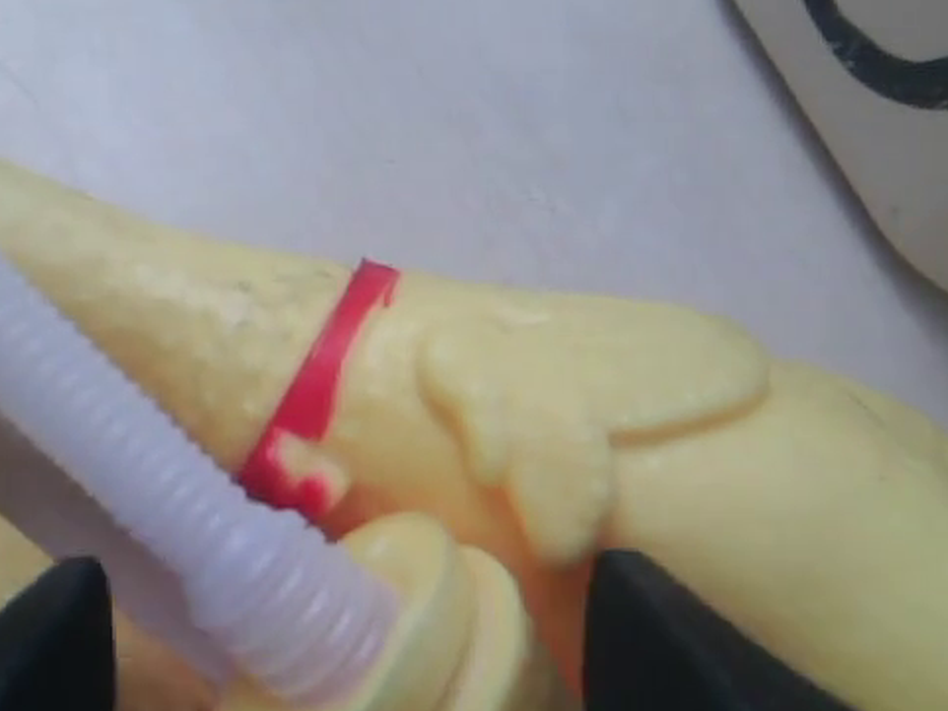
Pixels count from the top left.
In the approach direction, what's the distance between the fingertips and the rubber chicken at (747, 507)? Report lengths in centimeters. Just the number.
0.9

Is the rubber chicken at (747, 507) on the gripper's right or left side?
right

